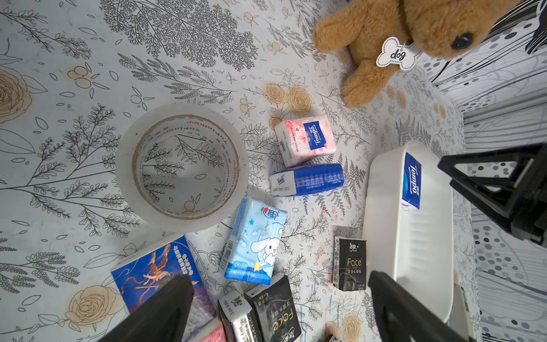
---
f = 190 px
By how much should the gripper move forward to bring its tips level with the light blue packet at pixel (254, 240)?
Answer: 0.078 m
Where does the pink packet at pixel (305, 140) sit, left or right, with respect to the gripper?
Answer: right
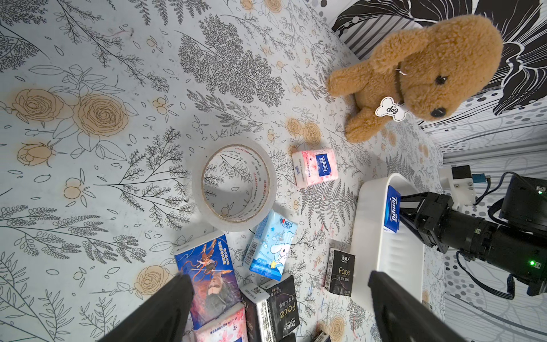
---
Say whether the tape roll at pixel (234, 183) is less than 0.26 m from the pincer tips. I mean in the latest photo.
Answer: yes
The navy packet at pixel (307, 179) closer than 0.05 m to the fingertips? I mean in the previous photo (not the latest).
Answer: no
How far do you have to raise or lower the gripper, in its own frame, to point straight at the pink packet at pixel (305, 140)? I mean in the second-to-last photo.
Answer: up 0.013 m
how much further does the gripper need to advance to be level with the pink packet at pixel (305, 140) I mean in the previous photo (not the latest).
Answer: 0.166 m
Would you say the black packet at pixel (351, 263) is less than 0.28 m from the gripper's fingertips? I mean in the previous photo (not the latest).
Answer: yes
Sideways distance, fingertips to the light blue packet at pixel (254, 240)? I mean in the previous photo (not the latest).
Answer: left 0.022 m
